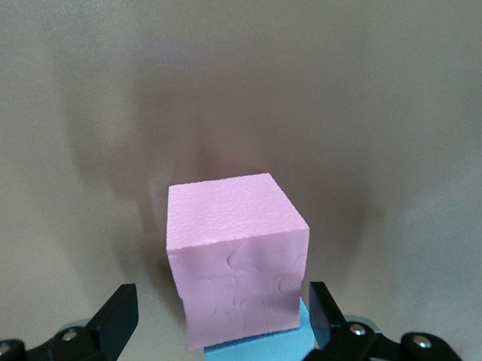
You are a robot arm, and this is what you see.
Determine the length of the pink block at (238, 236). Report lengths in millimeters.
about 82 millimeters
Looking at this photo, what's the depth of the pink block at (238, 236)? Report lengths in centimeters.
about 12 centimeters
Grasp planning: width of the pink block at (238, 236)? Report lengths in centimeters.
about 6 centimeters
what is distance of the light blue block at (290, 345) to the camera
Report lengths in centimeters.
about 15 centimeters
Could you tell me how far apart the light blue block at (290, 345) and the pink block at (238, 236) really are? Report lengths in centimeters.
about 8 centimeters
